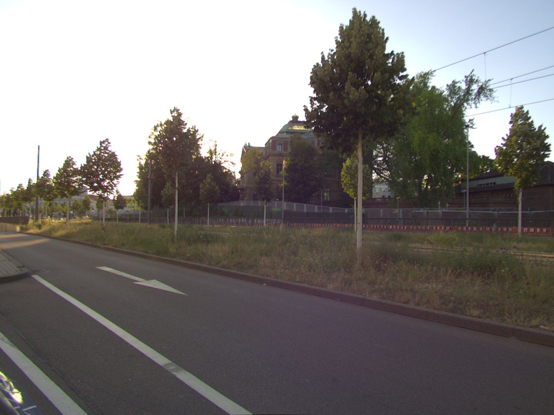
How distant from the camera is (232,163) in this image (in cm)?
6989

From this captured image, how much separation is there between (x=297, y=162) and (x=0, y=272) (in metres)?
55.9

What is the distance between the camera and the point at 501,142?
60.1ft

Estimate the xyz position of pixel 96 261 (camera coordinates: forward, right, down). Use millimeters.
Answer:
(10972, -5741, 1673)

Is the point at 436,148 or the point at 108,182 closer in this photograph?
the point at 108,182

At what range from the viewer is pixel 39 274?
28.1ft

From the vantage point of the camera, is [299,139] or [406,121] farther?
[299,139]

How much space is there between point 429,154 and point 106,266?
143 feet

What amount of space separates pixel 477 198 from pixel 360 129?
5553 cm

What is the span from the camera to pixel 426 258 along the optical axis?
317 inches

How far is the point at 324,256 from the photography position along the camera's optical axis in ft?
32.4

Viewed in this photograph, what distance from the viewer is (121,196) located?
61.5 meters

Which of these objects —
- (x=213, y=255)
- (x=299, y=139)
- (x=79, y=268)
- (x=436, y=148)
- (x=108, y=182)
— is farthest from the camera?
(x=299, y=139)

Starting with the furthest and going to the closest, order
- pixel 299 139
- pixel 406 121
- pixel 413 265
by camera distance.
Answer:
pixel 299 139
pixel 406 121
pixel 413 265

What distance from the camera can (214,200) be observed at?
3916 cm

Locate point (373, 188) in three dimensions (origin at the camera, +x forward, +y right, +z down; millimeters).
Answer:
(24514, 6812, -1336)

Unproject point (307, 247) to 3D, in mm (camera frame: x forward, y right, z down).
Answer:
(11149, 999, 1255)

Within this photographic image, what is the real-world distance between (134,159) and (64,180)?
2061 inches

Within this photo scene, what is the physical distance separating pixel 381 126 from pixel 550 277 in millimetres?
4435

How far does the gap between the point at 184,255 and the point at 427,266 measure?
7.37 m

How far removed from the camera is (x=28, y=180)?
4467 centimetres

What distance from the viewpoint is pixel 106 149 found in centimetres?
2287

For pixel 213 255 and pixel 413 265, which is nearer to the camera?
pixel 413 265
